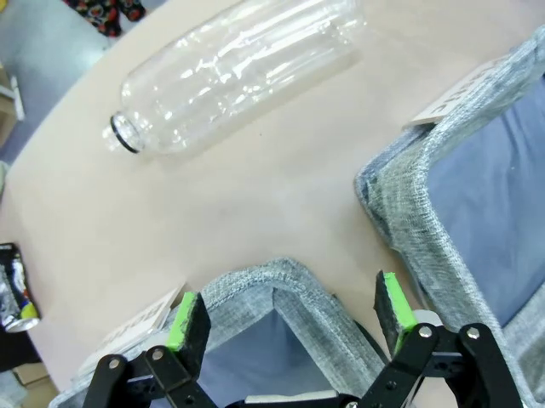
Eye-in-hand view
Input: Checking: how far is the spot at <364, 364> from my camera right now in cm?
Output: 16.4 centimeters
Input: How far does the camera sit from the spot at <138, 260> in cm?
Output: 27.2 centimeters
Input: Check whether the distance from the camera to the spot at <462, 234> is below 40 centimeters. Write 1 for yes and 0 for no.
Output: 1
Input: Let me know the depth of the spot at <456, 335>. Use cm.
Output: 8.8 centimeters
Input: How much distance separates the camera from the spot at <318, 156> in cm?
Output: 25.5 centimeters
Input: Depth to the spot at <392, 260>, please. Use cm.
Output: 23.8 centimeters
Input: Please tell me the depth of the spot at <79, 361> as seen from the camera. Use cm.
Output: 27.4 centimeters
